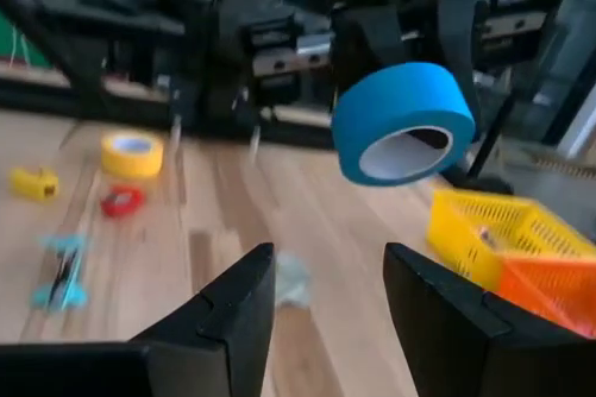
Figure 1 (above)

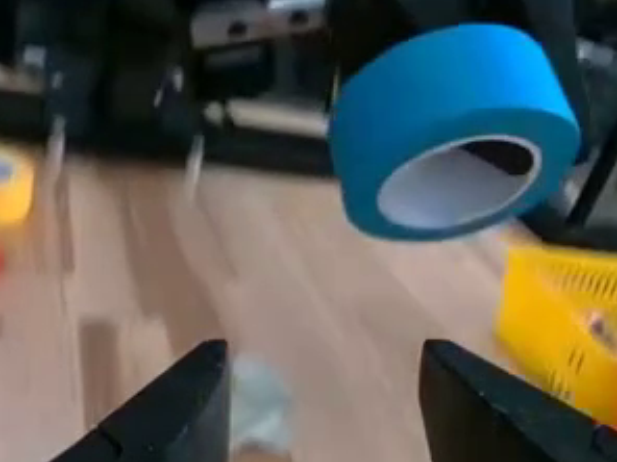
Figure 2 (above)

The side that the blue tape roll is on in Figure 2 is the right.
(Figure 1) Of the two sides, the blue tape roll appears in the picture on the right.
